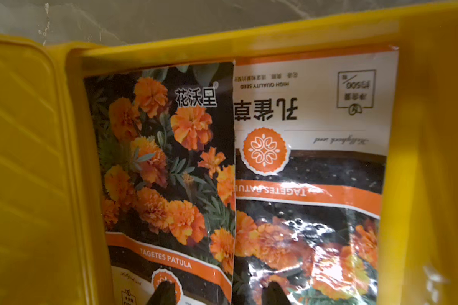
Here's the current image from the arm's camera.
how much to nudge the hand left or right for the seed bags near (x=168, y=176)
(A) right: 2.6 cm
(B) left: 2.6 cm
(B) left: 2.6 cm
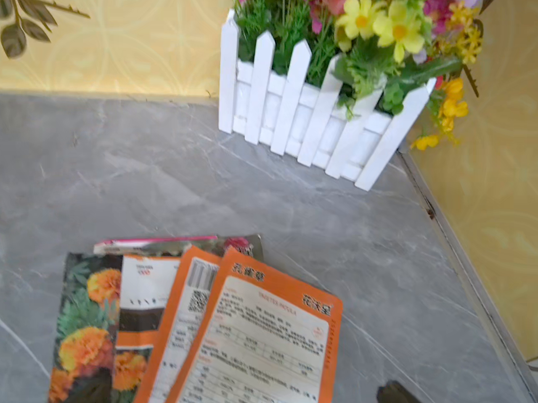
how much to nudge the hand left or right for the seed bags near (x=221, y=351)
left: 1.3 cm
